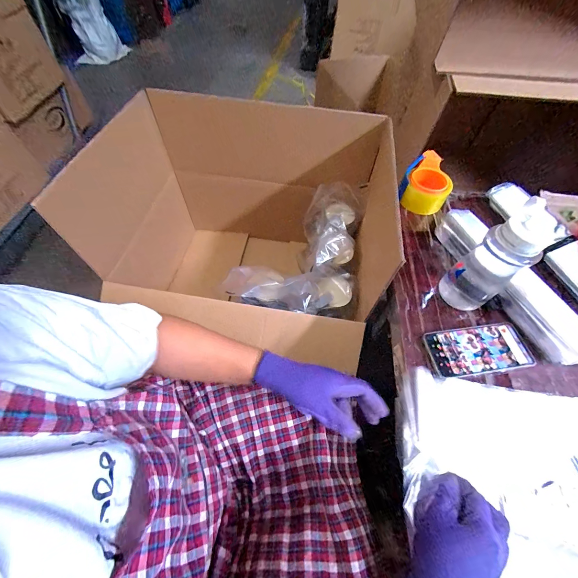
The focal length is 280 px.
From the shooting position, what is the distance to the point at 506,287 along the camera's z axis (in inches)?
18.36

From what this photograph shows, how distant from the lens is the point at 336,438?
0.47 meters

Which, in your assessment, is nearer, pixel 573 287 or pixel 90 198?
pixel 573 287

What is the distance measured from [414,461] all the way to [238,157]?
3.048 ft

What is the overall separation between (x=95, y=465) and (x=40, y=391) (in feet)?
0.23

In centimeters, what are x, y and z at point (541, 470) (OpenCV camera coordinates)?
(34.2, 24.5, 37.2)

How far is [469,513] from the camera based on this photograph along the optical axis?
29.6cm

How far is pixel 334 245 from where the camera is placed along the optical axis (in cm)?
70.5

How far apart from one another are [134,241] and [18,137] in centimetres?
109.6

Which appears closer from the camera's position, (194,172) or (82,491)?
(82,491)

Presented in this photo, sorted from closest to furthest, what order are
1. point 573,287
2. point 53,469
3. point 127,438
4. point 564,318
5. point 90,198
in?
point 53,469, point 127,438, point 564,318, point 573,287, point 90,198

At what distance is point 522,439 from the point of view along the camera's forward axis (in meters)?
0.39

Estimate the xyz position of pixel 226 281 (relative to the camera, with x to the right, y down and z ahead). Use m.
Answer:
(-0.163, -0.019, 0.712)

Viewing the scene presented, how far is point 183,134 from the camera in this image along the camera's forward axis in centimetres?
82.1

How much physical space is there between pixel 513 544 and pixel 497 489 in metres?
0.05

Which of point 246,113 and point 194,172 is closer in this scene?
point 246,113

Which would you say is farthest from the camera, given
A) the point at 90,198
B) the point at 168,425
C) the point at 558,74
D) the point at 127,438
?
the point at 90,198

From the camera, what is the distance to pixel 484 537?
10.85 inches

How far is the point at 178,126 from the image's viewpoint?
2.605 ft

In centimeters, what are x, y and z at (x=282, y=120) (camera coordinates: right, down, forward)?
(-1.9, -48.3, 78.9)

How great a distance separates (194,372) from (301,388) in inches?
6.17

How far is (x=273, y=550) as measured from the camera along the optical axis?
382 mm

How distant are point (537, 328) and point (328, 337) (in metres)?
0.36
